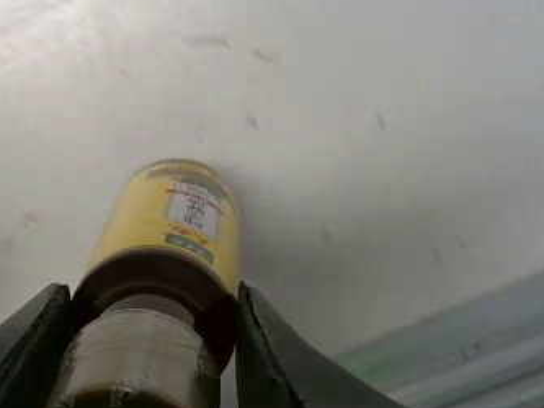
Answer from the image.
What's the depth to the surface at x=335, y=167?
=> 26.4 cm
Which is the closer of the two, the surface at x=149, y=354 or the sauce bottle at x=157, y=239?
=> the surface at x=149, y=354
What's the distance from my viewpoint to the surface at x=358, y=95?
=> 26.0 cm
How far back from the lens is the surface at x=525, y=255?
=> 27.9 cm
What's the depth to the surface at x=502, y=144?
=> 27.0 cm
